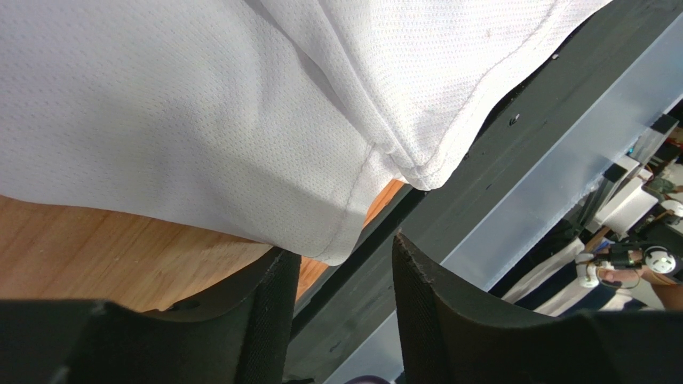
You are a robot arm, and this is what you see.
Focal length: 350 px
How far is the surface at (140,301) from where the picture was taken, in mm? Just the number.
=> 117
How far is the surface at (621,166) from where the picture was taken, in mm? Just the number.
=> 608
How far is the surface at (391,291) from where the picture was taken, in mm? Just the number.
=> 273
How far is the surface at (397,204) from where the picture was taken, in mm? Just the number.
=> 191
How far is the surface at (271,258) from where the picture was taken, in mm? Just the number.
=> 108
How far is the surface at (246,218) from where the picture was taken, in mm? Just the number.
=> 110
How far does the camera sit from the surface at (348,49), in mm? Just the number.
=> 87
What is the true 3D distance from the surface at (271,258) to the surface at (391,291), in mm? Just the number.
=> 185
